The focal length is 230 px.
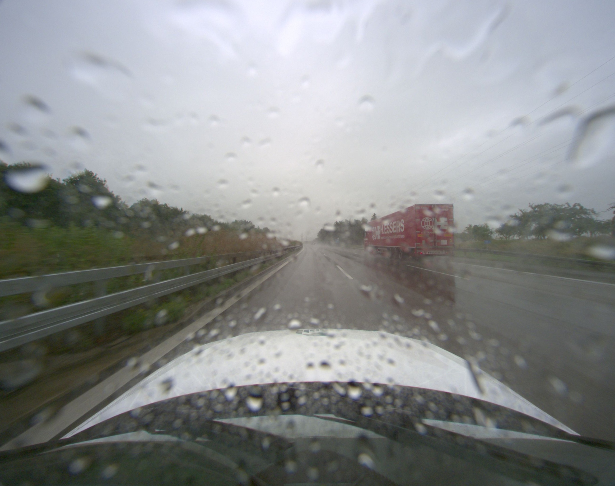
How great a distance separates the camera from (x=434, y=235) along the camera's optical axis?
14.5m

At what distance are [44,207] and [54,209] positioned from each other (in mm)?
772

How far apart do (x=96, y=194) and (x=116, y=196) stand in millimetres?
4954

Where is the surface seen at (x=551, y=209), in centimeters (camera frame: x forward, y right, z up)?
(3069, 3191, 425)

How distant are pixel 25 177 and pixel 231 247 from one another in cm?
3047

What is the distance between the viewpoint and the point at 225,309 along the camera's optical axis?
5.53 metres

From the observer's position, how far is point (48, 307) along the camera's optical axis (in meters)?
4.61

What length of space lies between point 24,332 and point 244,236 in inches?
439

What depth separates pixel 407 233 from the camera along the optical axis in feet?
48.6

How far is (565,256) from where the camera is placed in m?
12.9

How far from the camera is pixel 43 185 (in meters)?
24.9

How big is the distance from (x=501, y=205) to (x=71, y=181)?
49362mm

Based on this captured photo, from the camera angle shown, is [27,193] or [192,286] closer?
[192,286]

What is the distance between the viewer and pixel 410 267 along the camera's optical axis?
14.7 metres

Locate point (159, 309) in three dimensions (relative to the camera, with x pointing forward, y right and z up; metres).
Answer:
(4.64, -3.08, -1.35)

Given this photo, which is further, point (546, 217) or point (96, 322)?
point (546, 217)

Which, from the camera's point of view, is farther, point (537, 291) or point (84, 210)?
point (84, 210)

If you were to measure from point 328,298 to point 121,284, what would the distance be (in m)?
5.09

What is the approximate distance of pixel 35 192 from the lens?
79.8ft

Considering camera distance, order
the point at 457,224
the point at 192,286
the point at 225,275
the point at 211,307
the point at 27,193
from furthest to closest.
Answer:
the point at 27,193 > the point at 457,224 > the point at 225,275 > the point at 192,286 > the point at 211,307

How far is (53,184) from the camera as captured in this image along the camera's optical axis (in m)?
25.7

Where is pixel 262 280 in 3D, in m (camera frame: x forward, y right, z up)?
(9.63, -2.06, -1.61)

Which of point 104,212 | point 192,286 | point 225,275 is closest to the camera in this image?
point 192,286
